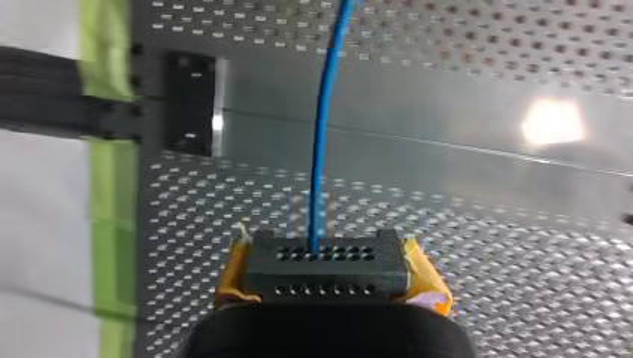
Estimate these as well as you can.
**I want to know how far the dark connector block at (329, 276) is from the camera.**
10.6 cm

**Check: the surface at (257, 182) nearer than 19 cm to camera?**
Nope

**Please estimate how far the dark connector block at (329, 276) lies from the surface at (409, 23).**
35.8 cm

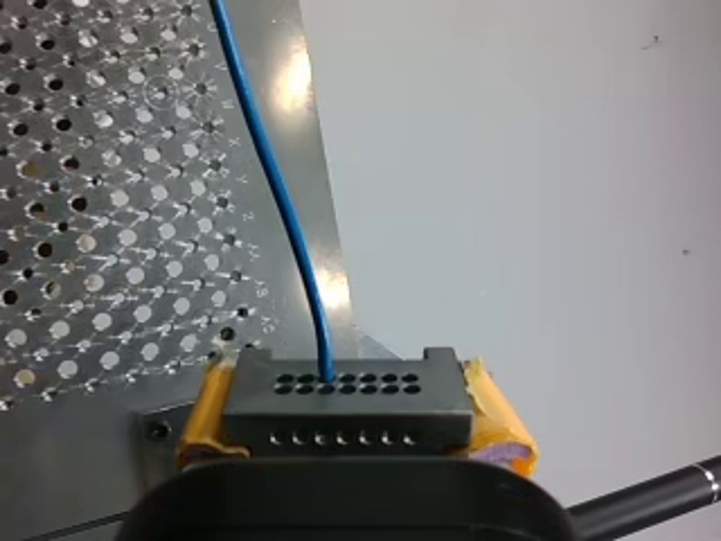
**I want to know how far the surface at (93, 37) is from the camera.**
33.9 cm

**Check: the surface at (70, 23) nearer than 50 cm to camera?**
Yep

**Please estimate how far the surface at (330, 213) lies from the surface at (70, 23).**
16.1 cm

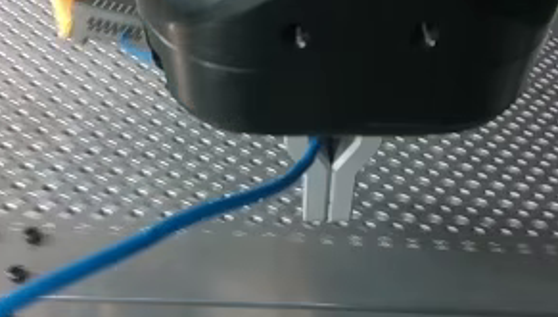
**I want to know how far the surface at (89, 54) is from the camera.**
52.8 cm

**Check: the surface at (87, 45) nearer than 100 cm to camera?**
Yep

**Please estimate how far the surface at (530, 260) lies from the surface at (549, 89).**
24.3 cm

